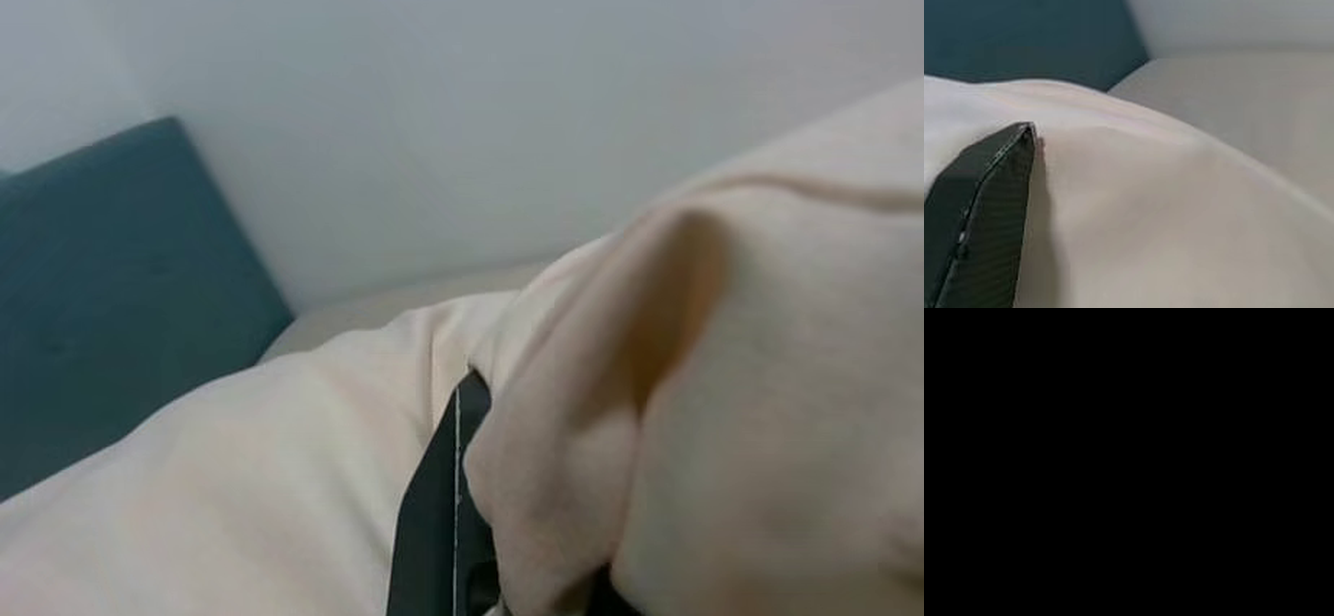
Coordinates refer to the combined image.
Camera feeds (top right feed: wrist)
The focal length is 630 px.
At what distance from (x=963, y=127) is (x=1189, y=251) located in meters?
0.05

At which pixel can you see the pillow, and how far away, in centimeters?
(1140, 303), 10.3 centimeters

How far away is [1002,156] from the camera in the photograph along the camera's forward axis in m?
0.09

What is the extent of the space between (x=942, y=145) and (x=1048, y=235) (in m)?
0.03

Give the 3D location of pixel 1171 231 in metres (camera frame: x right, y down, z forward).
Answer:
(0.007, 0.013, 0.113)

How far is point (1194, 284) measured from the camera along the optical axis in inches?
4.22

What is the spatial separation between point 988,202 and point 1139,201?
3.6 cm

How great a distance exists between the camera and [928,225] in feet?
0.27

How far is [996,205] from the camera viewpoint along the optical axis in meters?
0.09

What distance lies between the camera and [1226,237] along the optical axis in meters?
0.11

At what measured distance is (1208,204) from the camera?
0.383ft

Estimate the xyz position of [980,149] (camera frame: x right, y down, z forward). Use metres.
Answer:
(-0.022, -0.001, 0.095)

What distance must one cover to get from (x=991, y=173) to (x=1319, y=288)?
6.8 cm

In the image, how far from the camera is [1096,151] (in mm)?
127

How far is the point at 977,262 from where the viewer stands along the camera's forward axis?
0.08m
